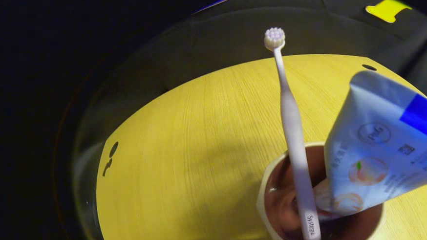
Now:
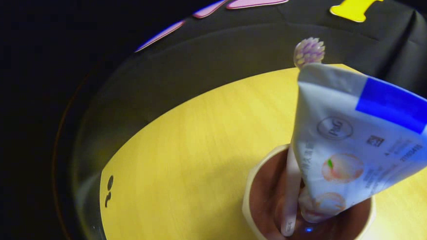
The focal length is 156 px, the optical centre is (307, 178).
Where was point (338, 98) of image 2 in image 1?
moved
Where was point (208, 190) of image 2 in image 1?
[234, 154]
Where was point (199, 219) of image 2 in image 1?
[218, 186]
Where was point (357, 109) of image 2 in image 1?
moved
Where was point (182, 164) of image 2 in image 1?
[204, 126]
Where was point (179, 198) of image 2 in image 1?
[195, 161]
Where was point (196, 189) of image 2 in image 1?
[219, 152]
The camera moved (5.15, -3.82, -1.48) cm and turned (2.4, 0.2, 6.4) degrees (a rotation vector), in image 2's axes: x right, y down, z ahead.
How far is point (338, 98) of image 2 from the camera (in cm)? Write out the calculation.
Match in image 1: it moved, so can't triangulate
Depth ≈ 3.7 cm
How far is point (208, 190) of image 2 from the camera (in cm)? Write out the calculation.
Match in image 1: (234, 154)
Lens distortion: too large to triangulate
Depth ≈ 20.2 cm
